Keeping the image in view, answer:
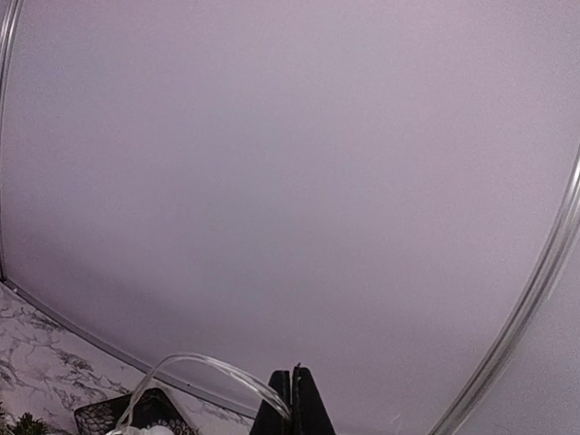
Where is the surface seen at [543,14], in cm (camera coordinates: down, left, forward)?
(-31.4, -39.6, 34.9)

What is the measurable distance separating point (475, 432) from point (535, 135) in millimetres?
527

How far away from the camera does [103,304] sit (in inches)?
25.62

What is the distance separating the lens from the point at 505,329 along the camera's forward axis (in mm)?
484

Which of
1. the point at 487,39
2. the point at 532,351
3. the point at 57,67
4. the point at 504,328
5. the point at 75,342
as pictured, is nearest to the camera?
the point at 487,39

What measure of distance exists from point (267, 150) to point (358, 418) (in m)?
0.558

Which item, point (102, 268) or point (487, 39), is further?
point (102, 268)

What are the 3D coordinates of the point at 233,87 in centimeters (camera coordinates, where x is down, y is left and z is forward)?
(-19.8, 8.6, 47.9)

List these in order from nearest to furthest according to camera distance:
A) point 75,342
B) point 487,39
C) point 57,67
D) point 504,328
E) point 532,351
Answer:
point 487,39 < point 532,351 < point 504,328 < point 57,67 < point 75,342

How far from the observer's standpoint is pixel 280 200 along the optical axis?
0.512m

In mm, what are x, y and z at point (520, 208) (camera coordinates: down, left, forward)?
(-13, -361, 441)

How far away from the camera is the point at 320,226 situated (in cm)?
51.1

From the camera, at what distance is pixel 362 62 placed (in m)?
0.434

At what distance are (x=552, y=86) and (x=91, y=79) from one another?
0.793 meters

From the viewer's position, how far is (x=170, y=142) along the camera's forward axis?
0.521 m

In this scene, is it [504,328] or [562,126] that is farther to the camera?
[504,328]

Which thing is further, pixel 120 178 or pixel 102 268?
pixel 102 268

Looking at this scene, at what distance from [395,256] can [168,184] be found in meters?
0.388

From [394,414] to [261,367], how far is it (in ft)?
0.959

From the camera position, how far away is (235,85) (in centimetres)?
47.7

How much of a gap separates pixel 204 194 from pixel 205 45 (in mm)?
241

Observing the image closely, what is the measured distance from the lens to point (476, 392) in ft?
1.666

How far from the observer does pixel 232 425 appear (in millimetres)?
573
